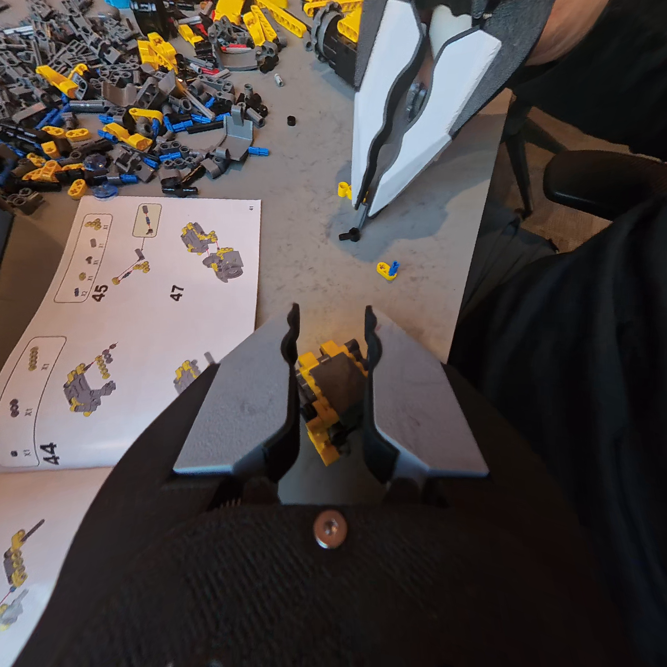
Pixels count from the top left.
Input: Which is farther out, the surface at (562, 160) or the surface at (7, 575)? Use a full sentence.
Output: Of the surface at (562, 160) and the surface at (7, 575), the one sitting further away is the surface at (562, 160).
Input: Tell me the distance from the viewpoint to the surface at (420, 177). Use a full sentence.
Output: The z-distance from the camera to the surface at (420, 177) is 23.9 centimetres.
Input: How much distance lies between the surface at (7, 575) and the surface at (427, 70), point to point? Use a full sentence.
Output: The surface at (7, 575) and the surface at (427, 70) sit about 34.1 centimetres from each other.
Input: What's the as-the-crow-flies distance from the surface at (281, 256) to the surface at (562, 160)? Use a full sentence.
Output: Measured point to point, the surface at (281, 256) and the surface at (562, 160) are 35.6 centimetres apart.
